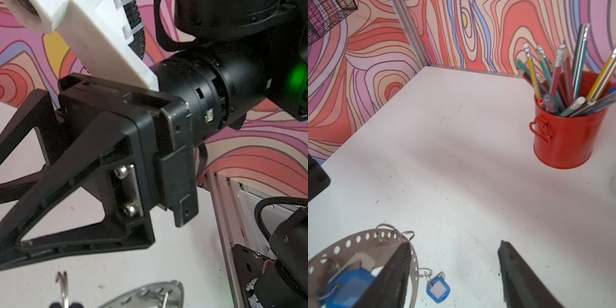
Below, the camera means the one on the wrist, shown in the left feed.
<question>For pixel (254, 58) and pixel (251, 218), which is farther from the camera?
A) pixel (254, 58)
B) pixel (251, 218)</question>
<answer>B</answer>
<question>Give me the depth of pixel (15, 91).
A) 1.063 m
B) 1.622 m
C) 0.697 m
D) 2.473 m</question>
<answer>C</answer>
<question>Pixel (234, 52) or pixel (251, 149), which one's closer?
A) pixel (234, 52)
B) pixel (251, 149)</question>
<answer>A</answer>
